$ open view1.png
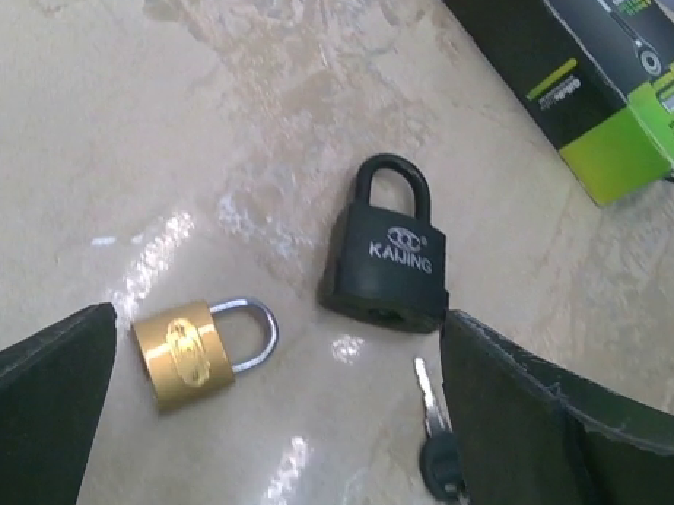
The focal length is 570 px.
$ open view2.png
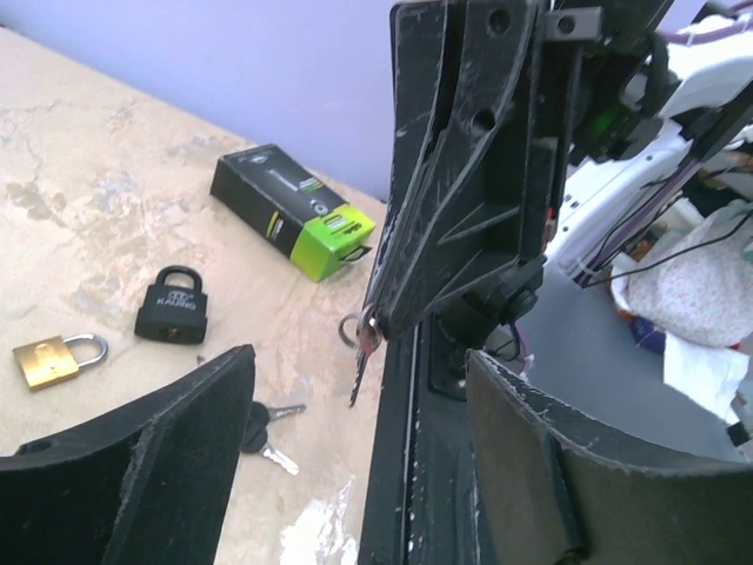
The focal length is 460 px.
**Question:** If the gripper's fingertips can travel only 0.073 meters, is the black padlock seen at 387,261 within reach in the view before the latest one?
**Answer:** No

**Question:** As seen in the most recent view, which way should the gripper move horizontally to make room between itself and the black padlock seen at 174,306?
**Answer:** Right

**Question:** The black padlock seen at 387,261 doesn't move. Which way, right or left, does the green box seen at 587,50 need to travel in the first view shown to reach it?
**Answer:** Left

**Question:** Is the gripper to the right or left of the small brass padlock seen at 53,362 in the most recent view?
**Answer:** Right

